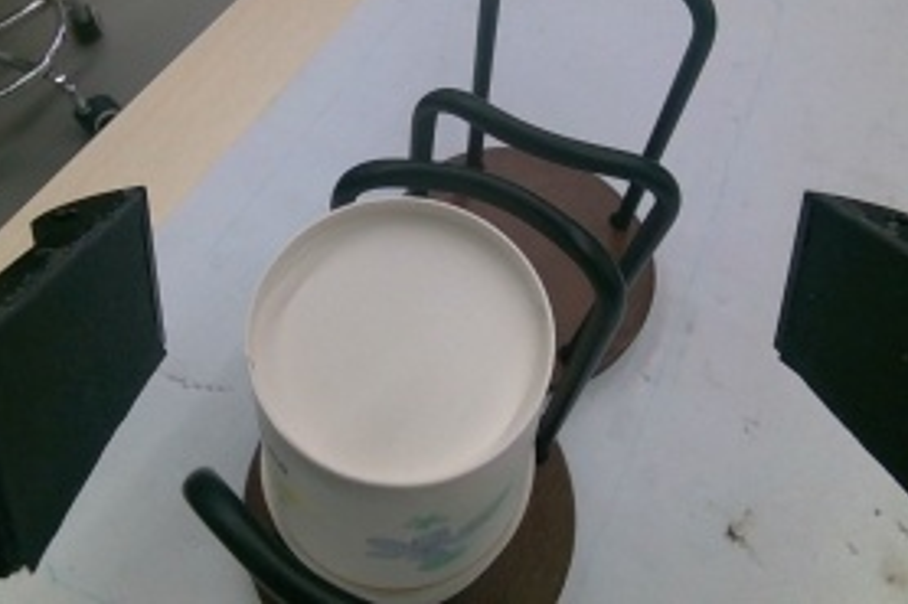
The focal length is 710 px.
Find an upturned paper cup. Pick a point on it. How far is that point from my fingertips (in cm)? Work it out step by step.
Where the fingertips would meet: at (465, 259), depth ≈ 11.4 cm
Upturned paper cup: at (400, 377), depth ≈ 11.8 cm
Ahead = object depth − fingertip depth = 11.8 − 11.4 = 0.4 cm
Right of the fingertips ≈ -1.0 cm
Down from the fingertips ≈ 2.0 cm
Straight-line distance = √(ahead² + right² + down²) = √(0.4² + (-1.0)² + 2.0²) = 2.3 cm
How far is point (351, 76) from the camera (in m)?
0.348
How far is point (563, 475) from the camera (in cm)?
23.4
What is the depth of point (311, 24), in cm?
39.3
